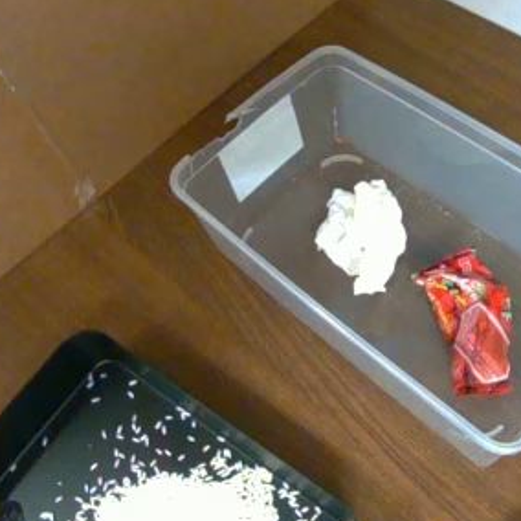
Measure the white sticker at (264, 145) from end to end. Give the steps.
Real size ≈ 8.0 cm
Opposite edges: (227, 179), (296, 118)
Apparent size = √((296 - 227)² + (179 - 118)²) = 92 px
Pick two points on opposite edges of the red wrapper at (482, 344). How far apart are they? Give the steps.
Real size ≈ 11.4 cm
Opposite edges: (451, 255), (500, 394)
Apparent size = √((500 - 451)² + (394 - 255)²) = 147 px
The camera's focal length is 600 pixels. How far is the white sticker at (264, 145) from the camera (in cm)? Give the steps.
Depth = focal length · real size / apparent size = 600 · 8.0 / 92 = 52.2 cm
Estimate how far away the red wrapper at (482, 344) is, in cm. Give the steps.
Depth = focal length · real size / apparent size = 600 · 11.4 / 147 = 46.5 cm
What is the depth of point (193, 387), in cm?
47.4
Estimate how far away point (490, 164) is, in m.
0.451
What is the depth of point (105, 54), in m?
0.482
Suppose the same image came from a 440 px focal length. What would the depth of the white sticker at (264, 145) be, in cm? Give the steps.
Depth = focal length · real size / apparent size = 440 · 8.0 / 92 = 38.3 cm
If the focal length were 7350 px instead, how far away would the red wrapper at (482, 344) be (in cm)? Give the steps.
Depth = focal length · real size / apparent size = 7350 · 11.4 / 147 = 570.0 cm
